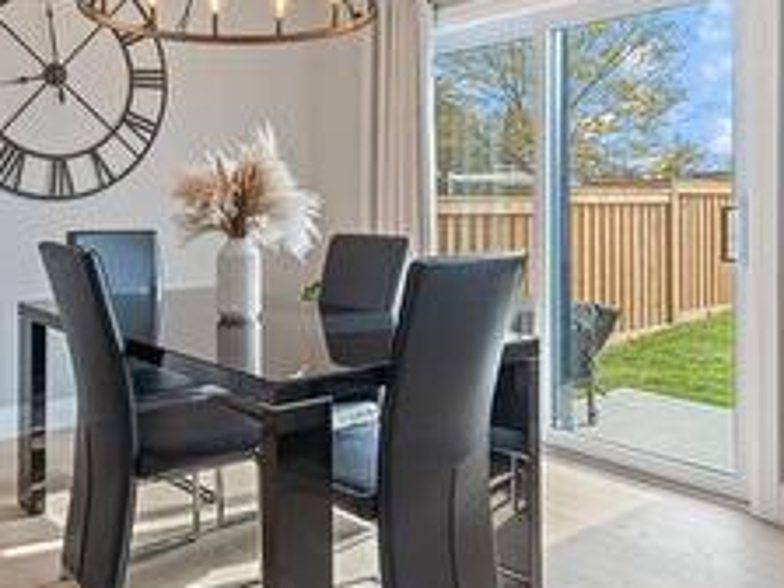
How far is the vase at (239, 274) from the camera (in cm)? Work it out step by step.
Endpoints: (241, 238), (241, 320)
Physical span ≈ 24.3 cm
Span in pixels = 320 − 238 = 82 px
Focal length ≈ 820 px
Depth = focal length × physical span / span in pixels = 820 × 24.3 / 82 = 243.0 cm
